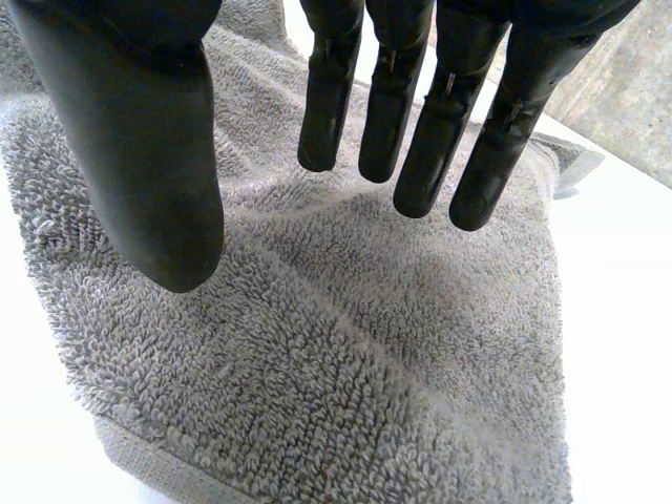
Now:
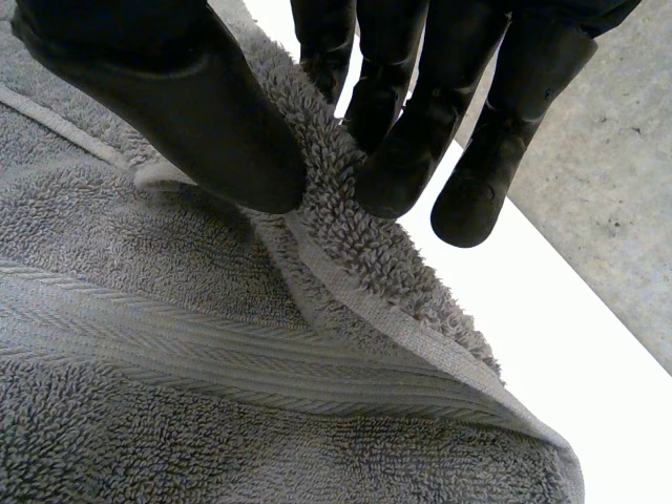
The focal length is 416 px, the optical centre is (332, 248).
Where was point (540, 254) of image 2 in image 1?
[663, 198]
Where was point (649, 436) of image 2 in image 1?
out of view
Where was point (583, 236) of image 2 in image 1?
out of view
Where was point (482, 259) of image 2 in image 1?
[614, 212]
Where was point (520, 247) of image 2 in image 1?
[642, 195]
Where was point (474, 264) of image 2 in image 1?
[608, 217]
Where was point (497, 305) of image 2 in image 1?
[644, 250]
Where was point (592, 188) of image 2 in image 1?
out of view
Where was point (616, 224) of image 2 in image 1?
out of view
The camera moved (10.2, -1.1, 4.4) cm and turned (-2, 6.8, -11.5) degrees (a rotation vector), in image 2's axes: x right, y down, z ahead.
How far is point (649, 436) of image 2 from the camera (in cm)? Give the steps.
In image 1: out of view, so can't triangulate
Depth ≈ 42.0 cm
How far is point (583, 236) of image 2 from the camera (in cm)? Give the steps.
In image 1: out of view, so can't triangulate
Depth ≈ 55.4 cm
